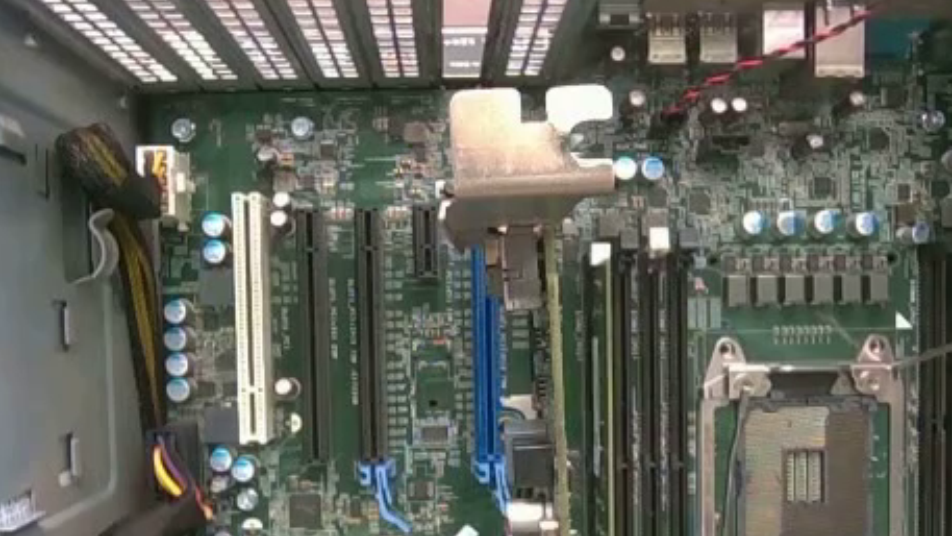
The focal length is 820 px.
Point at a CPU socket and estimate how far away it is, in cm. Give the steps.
Location: (800, 436)
Edge pixels: (701, 478), (903, 475)
Size in the image = sqrt((903 - 701)^2 + (478 - 475)^2) = 202 px
True size: about 7.6 cm
Depth = focal length * true size / size in the image = 820 * 7.6 / 202 = 30.9 cm
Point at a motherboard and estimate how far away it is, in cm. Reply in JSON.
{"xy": [786, 234], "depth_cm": 28.9}
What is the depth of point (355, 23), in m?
0.228
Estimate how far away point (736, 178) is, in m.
0.294
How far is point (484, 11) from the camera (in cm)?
22.3
